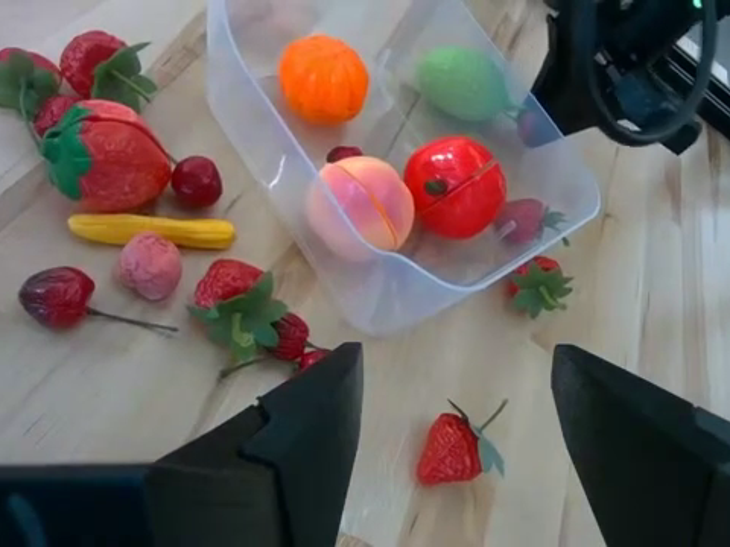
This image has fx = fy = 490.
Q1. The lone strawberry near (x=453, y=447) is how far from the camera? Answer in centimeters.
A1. Roughly 21.8 cm from the viewpoint.

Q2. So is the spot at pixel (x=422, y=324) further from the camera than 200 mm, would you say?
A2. yes

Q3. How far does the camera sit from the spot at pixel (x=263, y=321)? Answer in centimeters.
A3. Around 21.8 cm.

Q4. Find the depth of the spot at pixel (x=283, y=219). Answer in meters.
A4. About 0.268 m from the camera.

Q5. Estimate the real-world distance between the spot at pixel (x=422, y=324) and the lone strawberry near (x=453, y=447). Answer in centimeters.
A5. roughly 7.5 cm

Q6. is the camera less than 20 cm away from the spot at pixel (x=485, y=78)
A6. no

